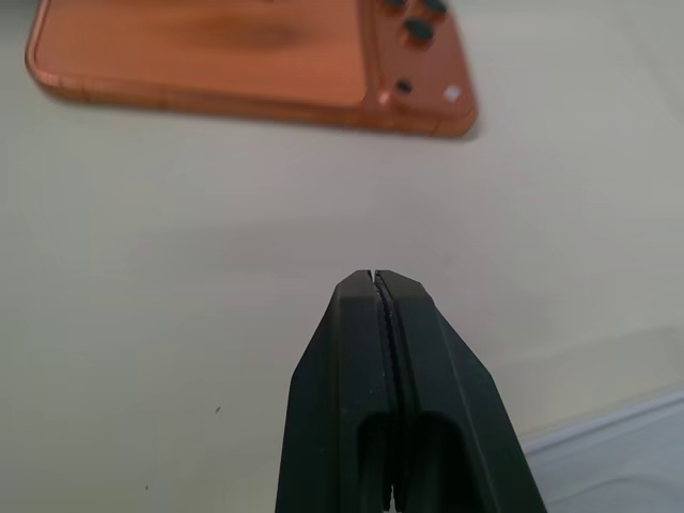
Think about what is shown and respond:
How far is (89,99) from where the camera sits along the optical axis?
5.56 inches

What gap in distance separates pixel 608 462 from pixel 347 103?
14.8 cm

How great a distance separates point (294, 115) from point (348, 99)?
22 mm

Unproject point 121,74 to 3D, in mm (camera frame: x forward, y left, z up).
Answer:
(144, 74, 63)

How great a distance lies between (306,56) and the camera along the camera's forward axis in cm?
16.6

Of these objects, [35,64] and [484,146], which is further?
[484,146]

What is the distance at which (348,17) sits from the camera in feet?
0.60

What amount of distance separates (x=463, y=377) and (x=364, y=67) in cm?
14.3

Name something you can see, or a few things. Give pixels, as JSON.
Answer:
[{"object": "phone", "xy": [245, 55]}]

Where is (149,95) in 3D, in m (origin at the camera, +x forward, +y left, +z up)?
(0.144, 0.065, 0.055)

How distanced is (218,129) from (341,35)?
0.07m

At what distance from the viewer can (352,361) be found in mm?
64

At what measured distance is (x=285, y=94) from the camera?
155 mm

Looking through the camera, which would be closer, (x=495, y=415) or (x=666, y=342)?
(x=495, y=415)

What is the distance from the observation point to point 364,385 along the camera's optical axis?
0.06m

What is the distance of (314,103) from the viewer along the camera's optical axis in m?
0.16

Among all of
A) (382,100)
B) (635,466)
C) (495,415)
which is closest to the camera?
(495,415)

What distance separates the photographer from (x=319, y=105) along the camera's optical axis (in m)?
0.16
